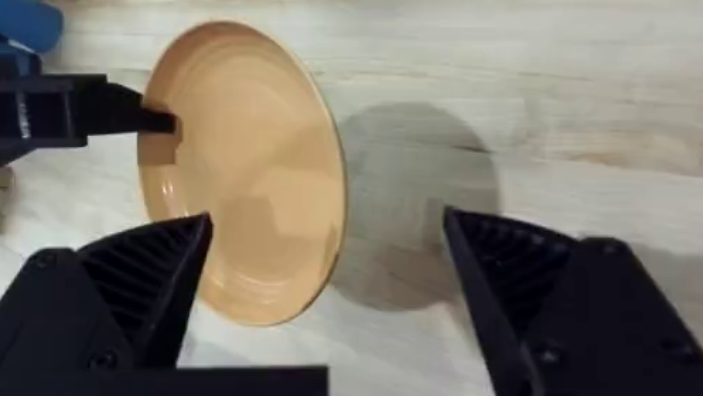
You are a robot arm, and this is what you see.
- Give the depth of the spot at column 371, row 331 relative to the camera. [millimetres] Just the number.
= 438
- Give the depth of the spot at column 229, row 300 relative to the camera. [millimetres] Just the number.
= 305
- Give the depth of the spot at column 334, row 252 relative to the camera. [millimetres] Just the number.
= 251
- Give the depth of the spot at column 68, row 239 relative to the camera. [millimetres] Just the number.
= 652
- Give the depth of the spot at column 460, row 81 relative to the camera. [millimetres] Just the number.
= 435
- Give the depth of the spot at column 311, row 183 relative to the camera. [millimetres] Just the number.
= 273
